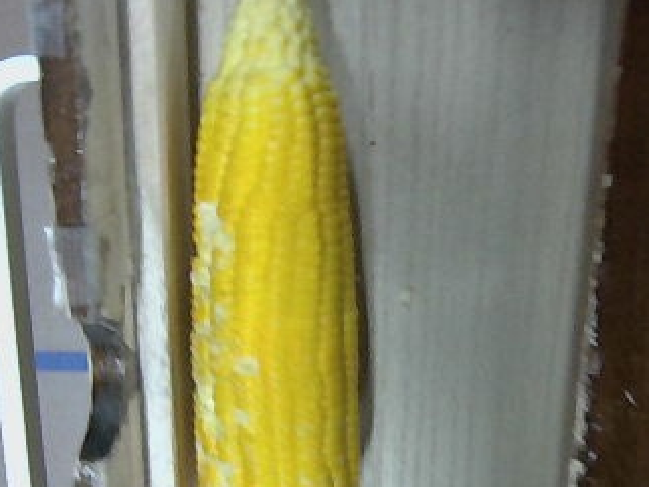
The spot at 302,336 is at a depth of 0.202 metres.
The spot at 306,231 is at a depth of 0.199 metres.
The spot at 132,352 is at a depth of 0.204 metres.
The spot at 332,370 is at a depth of 0.207 metres.
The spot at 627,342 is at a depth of 0.212 metres.
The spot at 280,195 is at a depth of 0.196 metres.
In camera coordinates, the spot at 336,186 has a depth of 0.203 metres.
